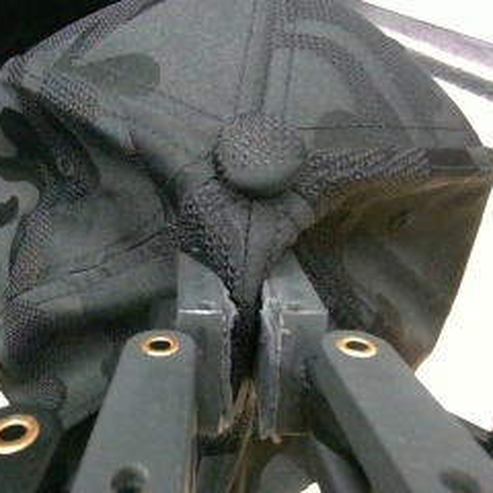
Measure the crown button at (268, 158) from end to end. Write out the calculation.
Actual size: about 1.9 cm
Edge pixels: (222, 135), (296, 172)
Size in the image = sqrt((296 - 222)^2 + (172 - 135)^2) = 83 px
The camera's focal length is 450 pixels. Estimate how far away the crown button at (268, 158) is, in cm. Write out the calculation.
Depth = focal length * actual size / size in the image = 450 * 1.9 / 83 = 10.3 cm
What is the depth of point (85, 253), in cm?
13.3
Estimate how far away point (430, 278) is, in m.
0.145
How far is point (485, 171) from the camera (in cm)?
12.5
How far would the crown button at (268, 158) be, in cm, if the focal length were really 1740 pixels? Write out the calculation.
Depth = focal length * actual size / size in the image = 1740 * 1.9 / 83 = 39.8 cm
